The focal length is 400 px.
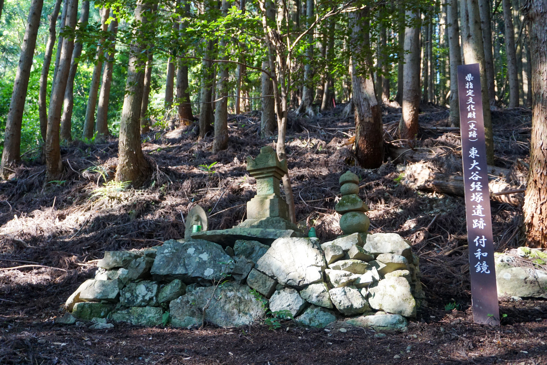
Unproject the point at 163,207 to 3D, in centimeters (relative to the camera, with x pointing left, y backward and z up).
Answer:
(237, -862, -53)

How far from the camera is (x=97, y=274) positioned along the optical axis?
199 inches

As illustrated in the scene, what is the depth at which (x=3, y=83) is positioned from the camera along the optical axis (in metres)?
19.2

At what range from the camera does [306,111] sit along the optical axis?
48.3 feet

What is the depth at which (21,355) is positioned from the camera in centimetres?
322

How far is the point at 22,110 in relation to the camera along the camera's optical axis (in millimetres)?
10547

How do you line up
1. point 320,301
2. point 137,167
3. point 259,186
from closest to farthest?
point 320,301 → point 259,186 → point 137,167

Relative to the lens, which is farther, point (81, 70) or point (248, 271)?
point (81, 70)

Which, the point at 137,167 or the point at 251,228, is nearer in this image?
the point at 251,228

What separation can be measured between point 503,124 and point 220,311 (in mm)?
11220

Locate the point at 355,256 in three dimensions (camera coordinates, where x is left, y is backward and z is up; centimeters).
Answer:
(-95, -466, -86)

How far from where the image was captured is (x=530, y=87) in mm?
16844

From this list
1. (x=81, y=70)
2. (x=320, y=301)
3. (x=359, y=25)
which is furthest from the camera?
(x=81, y=70)

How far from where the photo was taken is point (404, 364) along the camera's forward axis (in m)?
3.23

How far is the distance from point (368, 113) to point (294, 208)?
4024mm

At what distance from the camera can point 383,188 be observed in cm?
865

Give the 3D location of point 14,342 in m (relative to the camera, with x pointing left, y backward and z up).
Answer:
(2.21, -3.42, -1.36)

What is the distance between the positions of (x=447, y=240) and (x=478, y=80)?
335 centimetres

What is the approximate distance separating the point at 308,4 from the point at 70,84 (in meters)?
8.77

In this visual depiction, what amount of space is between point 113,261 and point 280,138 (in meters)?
3.06

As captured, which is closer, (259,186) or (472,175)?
(472,175)

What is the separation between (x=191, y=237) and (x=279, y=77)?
356cm

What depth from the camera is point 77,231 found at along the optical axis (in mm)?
8047
